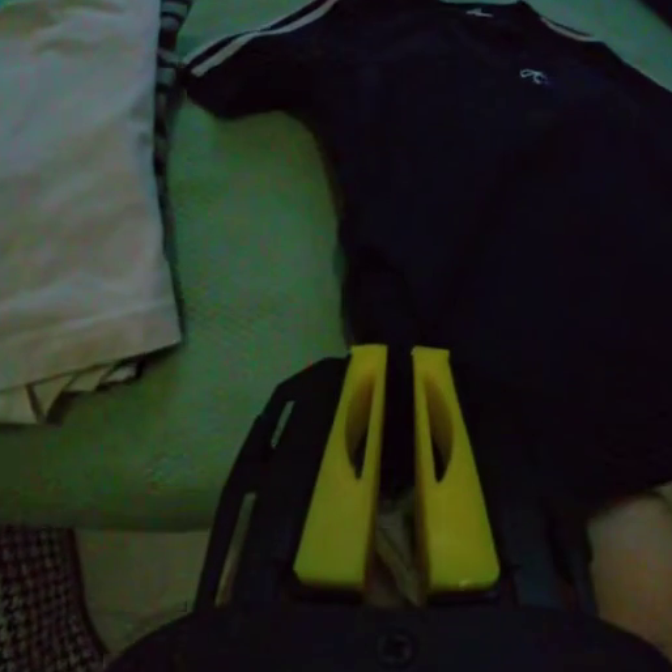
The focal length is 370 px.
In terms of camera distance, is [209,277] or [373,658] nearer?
[373,658]

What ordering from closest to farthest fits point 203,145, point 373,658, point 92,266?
point 373,658
point 92,266
point 203,145

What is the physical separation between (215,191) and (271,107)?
0.373 ft

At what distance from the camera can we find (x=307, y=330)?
308mm

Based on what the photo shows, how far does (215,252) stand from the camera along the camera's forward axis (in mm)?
321

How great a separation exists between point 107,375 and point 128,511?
12.4cm

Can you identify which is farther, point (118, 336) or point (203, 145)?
point (203, 145)

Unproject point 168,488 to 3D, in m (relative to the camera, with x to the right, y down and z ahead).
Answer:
(-0.147, 0.123, 0.282)

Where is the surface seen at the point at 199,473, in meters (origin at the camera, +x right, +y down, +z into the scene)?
(-0.116, 0.109, 0.282)

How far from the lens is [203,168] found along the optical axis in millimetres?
341

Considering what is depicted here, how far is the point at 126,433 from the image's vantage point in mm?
286

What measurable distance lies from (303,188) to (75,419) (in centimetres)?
29.4

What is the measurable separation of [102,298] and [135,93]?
18.5 centimetres

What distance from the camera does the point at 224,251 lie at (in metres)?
0.321

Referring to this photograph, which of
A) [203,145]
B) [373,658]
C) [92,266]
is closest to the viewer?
[373,658]

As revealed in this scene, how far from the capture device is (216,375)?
0.298 m

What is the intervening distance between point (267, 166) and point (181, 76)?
0.577 ft

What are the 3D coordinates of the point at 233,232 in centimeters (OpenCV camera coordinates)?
(-9.4, -9.4, 32.6)

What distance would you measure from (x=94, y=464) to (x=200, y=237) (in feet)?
0.725

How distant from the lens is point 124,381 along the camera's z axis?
11.62 inches

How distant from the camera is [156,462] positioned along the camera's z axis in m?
0.283

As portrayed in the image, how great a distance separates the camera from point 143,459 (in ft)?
0.929

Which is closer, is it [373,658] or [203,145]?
[373,658]
